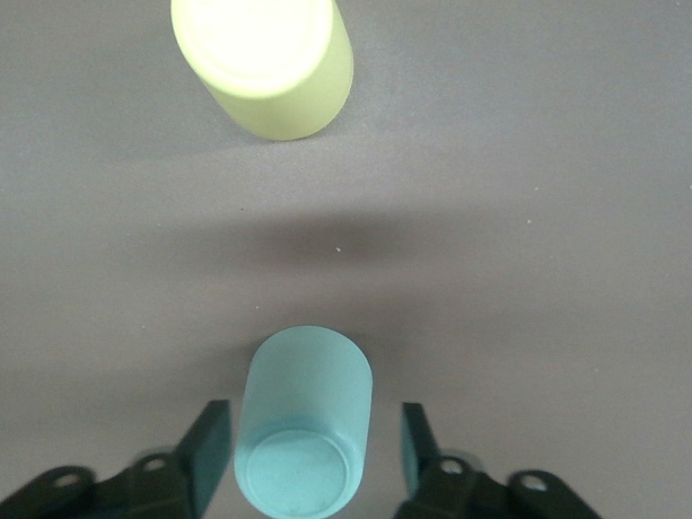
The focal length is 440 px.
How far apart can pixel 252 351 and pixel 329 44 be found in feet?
0.575

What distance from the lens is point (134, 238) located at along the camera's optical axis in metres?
0.246

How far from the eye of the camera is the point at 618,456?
10.96 inches

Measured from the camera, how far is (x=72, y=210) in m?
0.242

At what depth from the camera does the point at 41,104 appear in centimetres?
23.1

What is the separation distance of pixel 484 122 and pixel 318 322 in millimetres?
145

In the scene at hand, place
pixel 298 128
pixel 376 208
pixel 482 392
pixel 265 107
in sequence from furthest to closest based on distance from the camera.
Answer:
pixel 482 392 → pixel 376 208 → pixel 298 128 → pixel 265 107

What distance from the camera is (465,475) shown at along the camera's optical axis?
0.108 m

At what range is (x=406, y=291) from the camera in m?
0.255

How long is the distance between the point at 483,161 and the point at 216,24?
0.503 ft

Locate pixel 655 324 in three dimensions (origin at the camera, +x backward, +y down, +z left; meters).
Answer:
(-0.261, 0.039, -0.187)

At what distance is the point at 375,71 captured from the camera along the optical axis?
231 millimetres

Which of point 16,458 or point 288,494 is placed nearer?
point 288,494

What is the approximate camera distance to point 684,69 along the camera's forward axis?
233 millimetres

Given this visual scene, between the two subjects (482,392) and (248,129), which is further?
(482,392)

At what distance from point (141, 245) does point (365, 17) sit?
17.3cm

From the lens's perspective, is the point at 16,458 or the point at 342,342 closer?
the point at 342,342

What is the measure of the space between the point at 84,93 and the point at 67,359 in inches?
6.05

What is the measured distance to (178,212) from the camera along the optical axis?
0.799 feet

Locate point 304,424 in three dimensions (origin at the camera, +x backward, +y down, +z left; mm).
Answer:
(-174, 66, 17)

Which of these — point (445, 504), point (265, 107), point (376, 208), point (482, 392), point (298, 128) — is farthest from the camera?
point (482, 392)

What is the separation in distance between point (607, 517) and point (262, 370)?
25.7cm

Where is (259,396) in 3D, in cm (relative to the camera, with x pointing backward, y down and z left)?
(-19.4, 6.1, 3.9)
